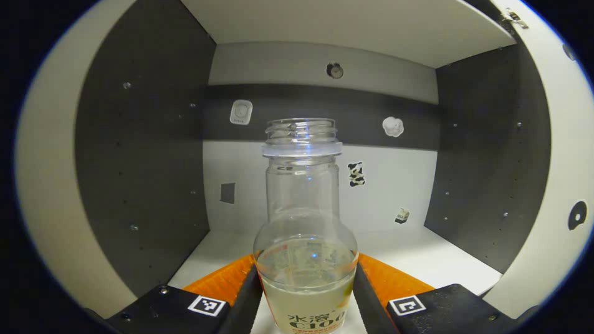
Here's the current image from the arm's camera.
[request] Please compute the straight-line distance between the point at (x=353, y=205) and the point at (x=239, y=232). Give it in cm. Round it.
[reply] ~23 cm
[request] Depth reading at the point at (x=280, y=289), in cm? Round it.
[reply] The depth is 9 cm.
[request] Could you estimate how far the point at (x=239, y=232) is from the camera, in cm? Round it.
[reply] 36 cm, roughly.
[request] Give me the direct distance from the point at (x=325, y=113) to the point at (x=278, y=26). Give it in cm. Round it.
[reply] That's roughly 20 cm.
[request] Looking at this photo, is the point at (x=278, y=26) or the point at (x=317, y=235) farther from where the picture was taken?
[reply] It would be the point at (x=278, y=26).
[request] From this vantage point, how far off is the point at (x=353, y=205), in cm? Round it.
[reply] 36 cm from the camera.
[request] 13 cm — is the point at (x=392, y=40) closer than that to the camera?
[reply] no
